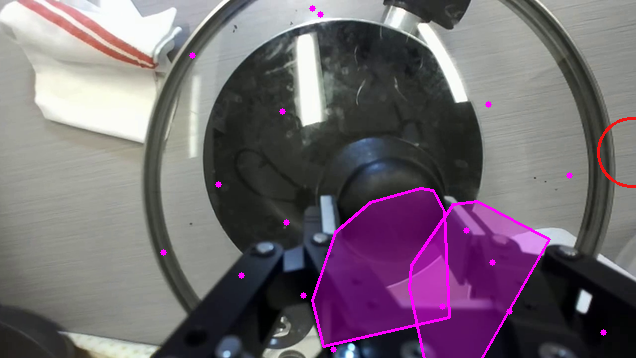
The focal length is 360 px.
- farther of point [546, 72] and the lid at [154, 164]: point [546, 72]
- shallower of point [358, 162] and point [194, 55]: point [358, 162]
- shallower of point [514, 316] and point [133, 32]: point [514, 316]
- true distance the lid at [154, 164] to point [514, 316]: 19.0 centimeters
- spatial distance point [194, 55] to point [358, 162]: 11.5 centimeters
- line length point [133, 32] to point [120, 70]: 7.5 centimeters
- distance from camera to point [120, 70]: 40.9 centimeters
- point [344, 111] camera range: 20.7 centimeters
